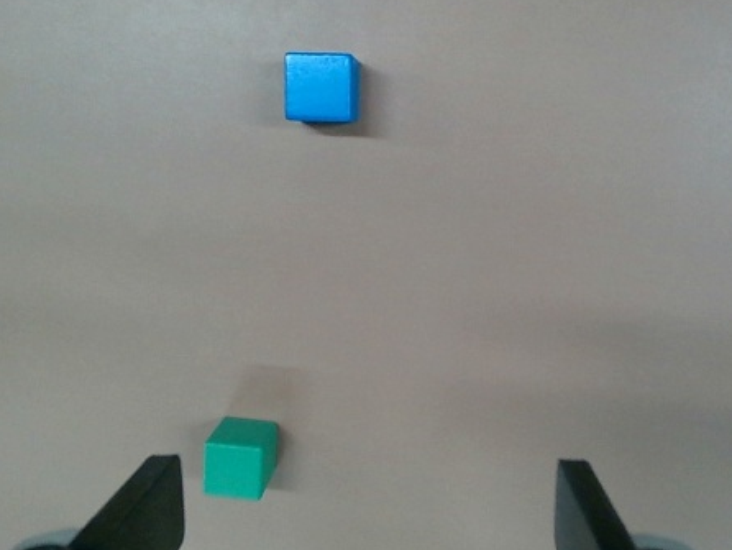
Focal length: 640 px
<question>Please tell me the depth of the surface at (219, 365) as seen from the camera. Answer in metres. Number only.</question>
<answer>0.577</answer>
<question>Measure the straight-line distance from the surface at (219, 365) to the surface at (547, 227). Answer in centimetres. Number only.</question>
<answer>30.9</answer>
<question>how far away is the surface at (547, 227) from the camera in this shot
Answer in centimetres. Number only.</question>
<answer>51.6</answer>
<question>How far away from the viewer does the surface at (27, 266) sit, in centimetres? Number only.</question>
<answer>57.6</answer>
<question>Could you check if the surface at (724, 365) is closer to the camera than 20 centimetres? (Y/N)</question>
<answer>N.</answer>
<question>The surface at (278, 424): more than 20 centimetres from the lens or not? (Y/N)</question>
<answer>Y.</answer>
